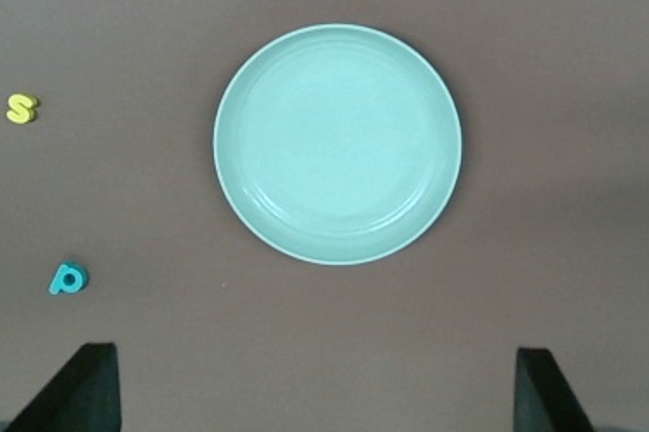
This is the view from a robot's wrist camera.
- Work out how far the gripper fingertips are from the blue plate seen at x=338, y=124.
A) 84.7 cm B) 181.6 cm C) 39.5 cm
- C
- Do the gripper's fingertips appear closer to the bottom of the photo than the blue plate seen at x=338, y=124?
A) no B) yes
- B
